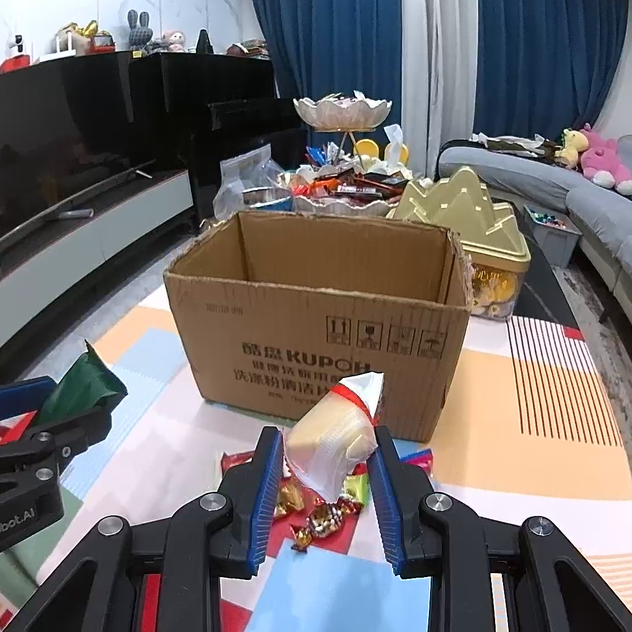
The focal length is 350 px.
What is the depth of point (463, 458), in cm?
28.6
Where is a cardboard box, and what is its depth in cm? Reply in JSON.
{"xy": [286, 303], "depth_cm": 23.3}
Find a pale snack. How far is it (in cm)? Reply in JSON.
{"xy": [333, 438], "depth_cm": 10.1}
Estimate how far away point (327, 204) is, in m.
0.505
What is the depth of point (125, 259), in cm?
133.9
